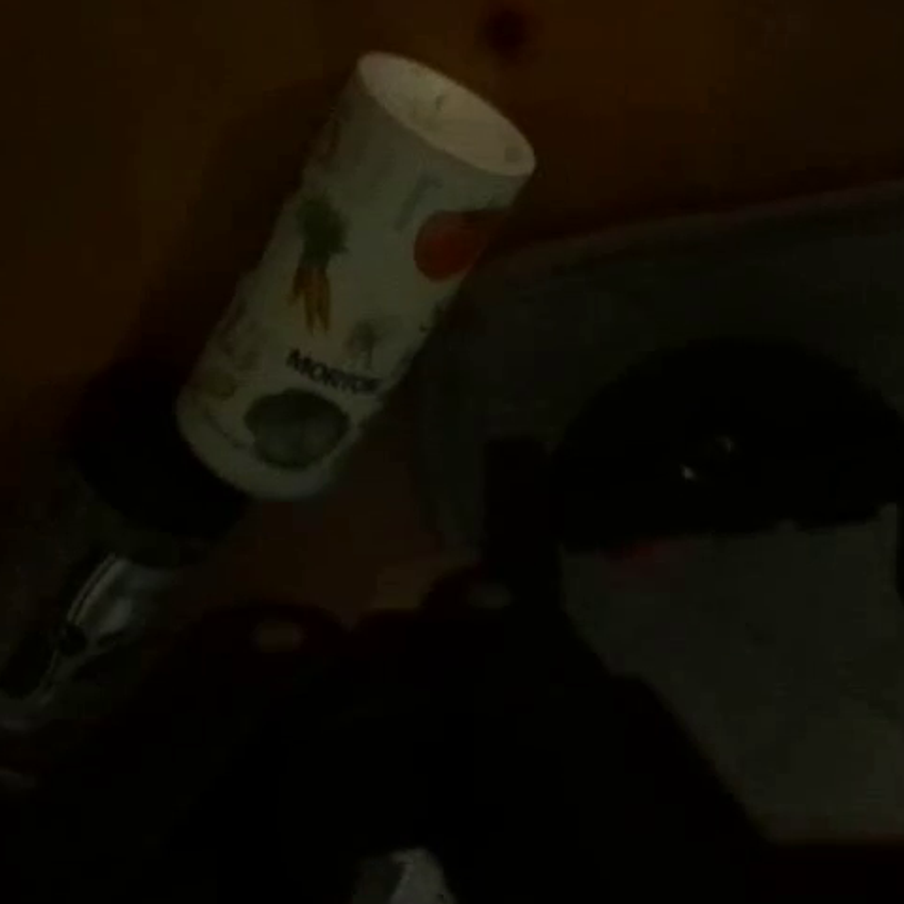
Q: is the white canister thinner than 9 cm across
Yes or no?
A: yes
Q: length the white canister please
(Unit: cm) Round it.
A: 10
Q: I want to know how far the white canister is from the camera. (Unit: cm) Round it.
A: 26
